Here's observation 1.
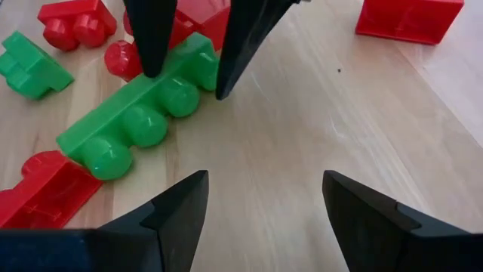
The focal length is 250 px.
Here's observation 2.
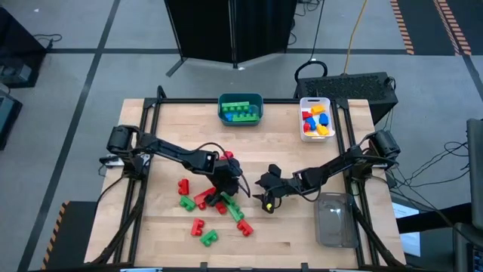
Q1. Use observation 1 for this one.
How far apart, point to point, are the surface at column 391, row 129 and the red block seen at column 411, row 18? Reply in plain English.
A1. Going straight from the surface at column 391, row 129 to the red block seen at column 411, row 18 covers 95 mm.

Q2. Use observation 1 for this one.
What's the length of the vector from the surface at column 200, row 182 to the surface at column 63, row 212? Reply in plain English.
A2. The vector from the surface at column 200, row 182 to the surface at column 63, row 212 has a length of 125 mm.

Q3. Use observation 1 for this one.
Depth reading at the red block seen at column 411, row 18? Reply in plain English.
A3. From the lens, the red block seen at column 411, row 18 is about 188 mm away.

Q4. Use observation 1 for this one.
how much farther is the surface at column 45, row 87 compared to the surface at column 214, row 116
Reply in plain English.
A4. The offset in depth of the surface at column 45, row 87 relative to the surface at column 214, row 116 is 30 mm.

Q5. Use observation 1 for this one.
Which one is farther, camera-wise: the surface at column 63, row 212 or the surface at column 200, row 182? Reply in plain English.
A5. Given the surface at column 63, row 212 and the surface at column 200, row 182, the farther one from the lens is the surface at column 63, row 212.

